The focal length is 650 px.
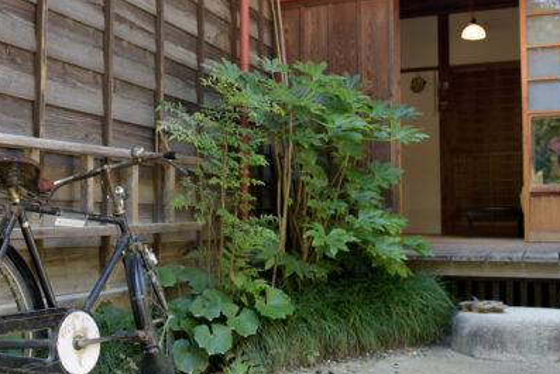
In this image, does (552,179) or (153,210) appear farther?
(552,179)

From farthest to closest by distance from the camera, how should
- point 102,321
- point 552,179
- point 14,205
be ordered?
point 552,179 → point 102,321 → point 14,205

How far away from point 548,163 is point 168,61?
313 cm

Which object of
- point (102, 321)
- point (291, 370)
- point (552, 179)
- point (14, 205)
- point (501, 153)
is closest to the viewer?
point (14, 205)

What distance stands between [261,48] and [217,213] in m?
2.24

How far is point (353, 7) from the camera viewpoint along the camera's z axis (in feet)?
18.1

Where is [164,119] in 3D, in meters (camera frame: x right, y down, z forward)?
(-0.69, -0.40, 3.85)

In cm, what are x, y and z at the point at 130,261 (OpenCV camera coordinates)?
(-64, 32, 277)

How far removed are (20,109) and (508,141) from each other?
280 inches

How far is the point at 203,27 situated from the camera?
4.43 m

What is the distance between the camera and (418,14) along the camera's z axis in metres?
8.89

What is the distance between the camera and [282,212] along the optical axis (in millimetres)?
4286

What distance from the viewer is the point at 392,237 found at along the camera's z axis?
4.02 meters

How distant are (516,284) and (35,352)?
414 cm

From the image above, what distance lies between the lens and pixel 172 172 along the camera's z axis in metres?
3.86

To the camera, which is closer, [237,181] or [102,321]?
[102,321]

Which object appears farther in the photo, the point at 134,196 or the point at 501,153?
the point at 501,153

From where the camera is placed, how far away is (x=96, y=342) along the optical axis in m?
2.46

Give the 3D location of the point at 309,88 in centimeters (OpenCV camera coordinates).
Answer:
(17, -58, 384)

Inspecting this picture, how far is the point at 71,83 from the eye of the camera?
3222 mm

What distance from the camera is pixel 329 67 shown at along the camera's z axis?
551 cm

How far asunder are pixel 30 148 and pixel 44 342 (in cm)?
93

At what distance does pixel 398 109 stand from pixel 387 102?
142 millimetres
